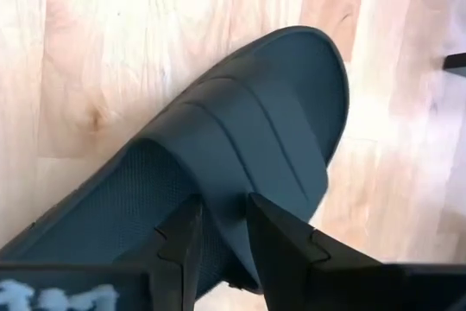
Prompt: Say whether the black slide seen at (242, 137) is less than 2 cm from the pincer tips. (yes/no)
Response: no

